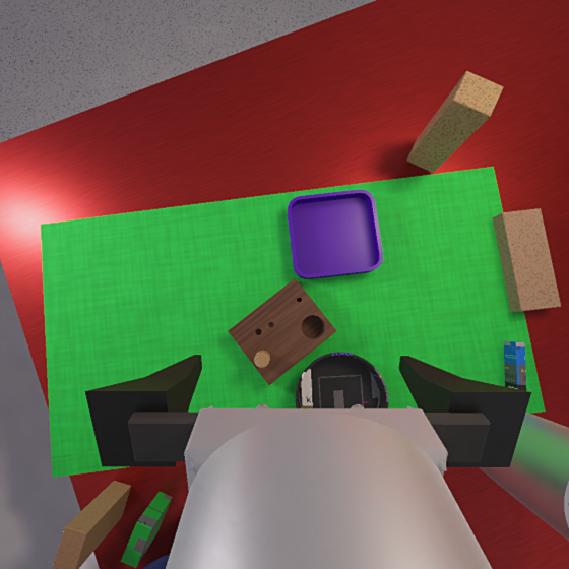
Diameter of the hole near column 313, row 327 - 1.2 in
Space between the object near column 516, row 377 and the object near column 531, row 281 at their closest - 1.6 in
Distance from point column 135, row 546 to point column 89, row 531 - 2.0 in
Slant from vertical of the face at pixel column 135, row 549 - 89°
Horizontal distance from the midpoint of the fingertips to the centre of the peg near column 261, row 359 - 1.8 in
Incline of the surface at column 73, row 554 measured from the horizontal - 1°
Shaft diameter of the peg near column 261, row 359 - 0.7 in
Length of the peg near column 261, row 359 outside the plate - 0.8 in
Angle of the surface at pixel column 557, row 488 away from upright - 0°
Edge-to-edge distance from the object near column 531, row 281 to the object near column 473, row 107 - 4.0 in
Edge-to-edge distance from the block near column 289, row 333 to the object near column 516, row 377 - 8.8 in
